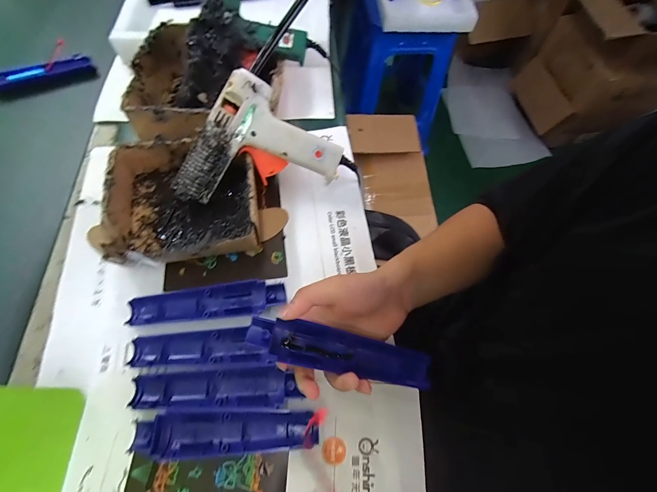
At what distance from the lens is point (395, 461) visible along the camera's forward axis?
294 millimetres

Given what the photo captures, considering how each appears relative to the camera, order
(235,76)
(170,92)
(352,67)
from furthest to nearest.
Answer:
1. (352,67)
2. (170,92)
3. (235,76)

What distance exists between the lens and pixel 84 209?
1.310 ft

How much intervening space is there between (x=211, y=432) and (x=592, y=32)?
1468mm

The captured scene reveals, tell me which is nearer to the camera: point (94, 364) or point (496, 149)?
point (94, 364)

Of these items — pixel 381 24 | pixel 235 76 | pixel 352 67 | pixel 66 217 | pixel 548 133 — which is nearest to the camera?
pixel 235 76

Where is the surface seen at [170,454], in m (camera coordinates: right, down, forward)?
(-0.143, 0.189, 0.284)

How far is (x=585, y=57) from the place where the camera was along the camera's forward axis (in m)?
1.06

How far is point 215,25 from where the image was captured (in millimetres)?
447

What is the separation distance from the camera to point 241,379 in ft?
1.04

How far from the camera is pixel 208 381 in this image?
1.032ft

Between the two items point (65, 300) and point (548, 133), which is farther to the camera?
point (548, 133)

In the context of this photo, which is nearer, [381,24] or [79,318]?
[79,318]

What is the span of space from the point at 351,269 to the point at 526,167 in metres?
1.24

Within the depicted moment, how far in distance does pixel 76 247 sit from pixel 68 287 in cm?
5.1

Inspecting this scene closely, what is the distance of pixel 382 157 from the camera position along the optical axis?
94.5cm

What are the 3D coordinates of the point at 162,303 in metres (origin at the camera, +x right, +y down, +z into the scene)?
(-0.186, 0.064, 0.349)

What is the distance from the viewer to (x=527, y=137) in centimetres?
132.8

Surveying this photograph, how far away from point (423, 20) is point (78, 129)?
940 mm

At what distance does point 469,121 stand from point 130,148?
142.8 cm

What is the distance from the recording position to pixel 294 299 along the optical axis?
26.7 cm

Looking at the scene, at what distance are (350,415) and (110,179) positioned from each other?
1.202 feet

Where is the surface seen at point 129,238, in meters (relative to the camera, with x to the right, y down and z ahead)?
(-0.244, -0.009, 0.384)
